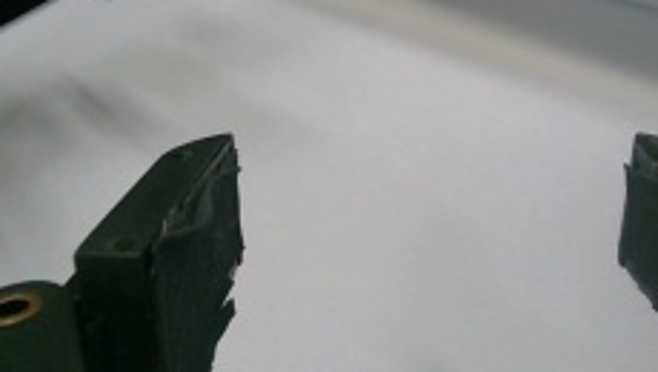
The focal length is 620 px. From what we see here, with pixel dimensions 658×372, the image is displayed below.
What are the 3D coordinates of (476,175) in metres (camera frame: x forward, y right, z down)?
(0.230, 0.056, -0.004)

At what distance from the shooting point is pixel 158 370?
2.95 inches

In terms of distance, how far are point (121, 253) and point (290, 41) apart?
0.283 m

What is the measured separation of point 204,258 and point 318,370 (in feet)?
0.413

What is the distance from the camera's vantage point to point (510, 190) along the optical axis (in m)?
0.221

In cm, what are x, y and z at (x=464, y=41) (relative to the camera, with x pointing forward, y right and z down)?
(28.8, 6.5, -6.9)

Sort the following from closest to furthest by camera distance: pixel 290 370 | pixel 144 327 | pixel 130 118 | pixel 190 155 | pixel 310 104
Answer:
pixel 144 327 → pixel 190 155 → pixel 290 370 → pixel 310 104 → pixel 130 118

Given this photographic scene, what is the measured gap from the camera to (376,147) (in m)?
0.260

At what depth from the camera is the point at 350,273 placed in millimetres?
223

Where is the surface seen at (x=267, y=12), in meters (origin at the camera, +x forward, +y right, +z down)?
(0.371, -0.036, -0.104)

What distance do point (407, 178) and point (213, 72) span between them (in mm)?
151

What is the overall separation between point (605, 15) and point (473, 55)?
6.1cm

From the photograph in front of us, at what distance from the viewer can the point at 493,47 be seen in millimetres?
277

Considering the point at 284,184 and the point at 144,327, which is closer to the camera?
the point at 144,327

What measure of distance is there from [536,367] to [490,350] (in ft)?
0.047

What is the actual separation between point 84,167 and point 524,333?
0.235 m

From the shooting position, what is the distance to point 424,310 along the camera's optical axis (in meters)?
0.202

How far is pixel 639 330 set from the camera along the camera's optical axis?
17.2 centimetres

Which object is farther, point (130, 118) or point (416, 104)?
point (130, 118)

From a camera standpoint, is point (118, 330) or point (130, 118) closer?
point (118, 330)

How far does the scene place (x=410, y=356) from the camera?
19.4cm

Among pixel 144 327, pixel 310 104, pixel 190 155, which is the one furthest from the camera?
pixel 310 104

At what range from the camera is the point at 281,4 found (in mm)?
372
